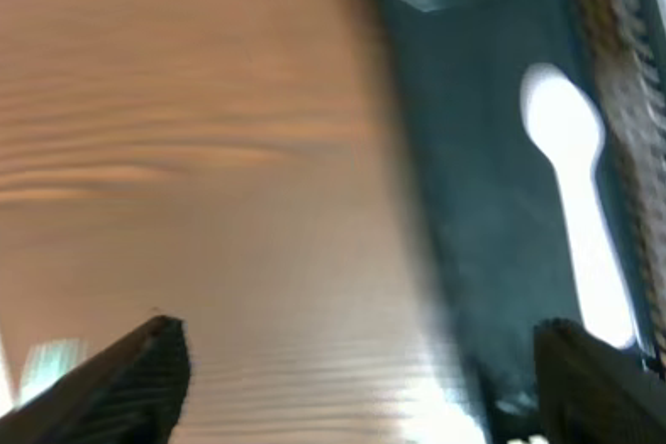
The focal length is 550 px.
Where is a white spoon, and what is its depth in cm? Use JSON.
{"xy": [563, 126], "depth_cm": 30.9}
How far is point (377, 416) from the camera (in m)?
0.331
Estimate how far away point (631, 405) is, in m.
0.064
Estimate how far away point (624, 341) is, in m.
0.310
